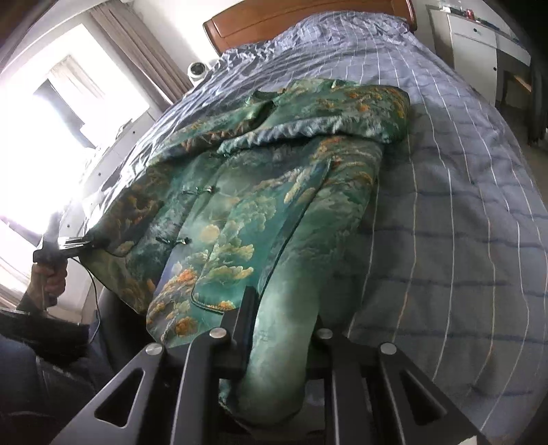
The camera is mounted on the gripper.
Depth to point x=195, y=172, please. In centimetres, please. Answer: I'd say 37 cm.
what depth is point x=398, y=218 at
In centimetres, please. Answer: Around 19 cm.
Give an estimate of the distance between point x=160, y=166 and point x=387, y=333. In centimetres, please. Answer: I'd say 51 cm.
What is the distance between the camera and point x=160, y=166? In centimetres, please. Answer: About 43 cm from the camera.
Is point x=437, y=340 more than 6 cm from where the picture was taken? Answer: Yep
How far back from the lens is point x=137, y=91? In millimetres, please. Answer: 1683 mm or so.
